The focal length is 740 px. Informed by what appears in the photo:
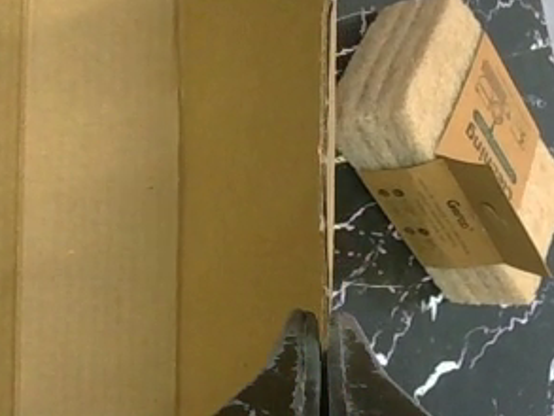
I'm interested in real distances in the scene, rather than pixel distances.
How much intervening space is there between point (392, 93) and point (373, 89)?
14 mm

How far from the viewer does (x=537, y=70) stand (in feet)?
1.886

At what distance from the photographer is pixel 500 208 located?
33.3 cm

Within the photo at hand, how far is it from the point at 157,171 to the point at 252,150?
56 mm

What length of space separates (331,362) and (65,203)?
5.54 inches

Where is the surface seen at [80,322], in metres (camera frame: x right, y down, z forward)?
(-0.059, 0.035, 0.227)

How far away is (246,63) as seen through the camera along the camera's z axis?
202mm

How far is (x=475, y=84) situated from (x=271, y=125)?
0.221 m

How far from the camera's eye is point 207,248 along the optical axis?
217 millimetres

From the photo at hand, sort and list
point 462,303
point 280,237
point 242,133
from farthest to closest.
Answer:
point 462,303 > point 242,133 > point 280,237

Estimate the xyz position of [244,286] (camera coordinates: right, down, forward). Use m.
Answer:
(-0.008, 0.020, 0.192)

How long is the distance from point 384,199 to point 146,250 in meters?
0.172

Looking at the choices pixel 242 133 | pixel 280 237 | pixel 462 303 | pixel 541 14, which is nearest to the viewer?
pixel 280 237

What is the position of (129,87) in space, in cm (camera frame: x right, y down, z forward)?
(-4.7, -3.8, 24.3)

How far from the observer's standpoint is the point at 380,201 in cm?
38.1

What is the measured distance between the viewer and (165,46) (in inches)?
9.84

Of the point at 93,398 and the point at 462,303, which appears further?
the point at 462,303

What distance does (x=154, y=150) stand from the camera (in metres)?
0.242

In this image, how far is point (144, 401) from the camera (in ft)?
0.750

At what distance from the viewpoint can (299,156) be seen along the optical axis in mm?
170

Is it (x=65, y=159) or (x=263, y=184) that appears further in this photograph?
(x=65, y=159)

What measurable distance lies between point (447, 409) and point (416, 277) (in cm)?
7.9

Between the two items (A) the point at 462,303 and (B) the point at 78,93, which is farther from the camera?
(A) the point at 462,303
